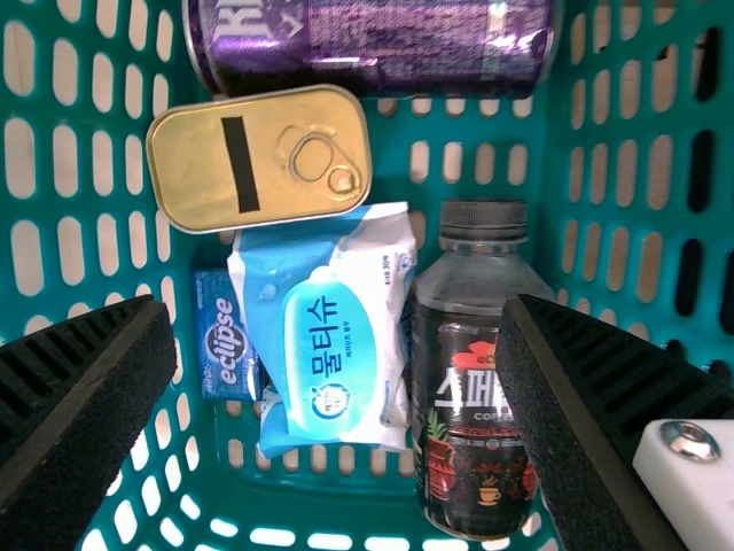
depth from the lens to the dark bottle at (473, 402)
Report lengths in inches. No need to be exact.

8

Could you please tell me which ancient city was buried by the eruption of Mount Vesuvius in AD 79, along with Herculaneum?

Pompeii

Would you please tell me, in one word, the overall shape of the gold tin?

Rectangular

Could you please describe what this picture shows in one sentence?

A gripper's two dark fingers reach into a teal plastic basket holding a purple can, a gold tin, a pack of wipes, a small blue Eclipse pack and a dark bottle with a black cap.

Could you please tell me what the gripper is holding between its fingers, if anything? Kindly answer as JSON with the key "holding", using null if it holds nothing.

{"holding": null}

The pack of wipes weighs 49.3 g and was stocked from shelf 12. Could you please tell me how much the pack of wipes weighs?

49.3 g

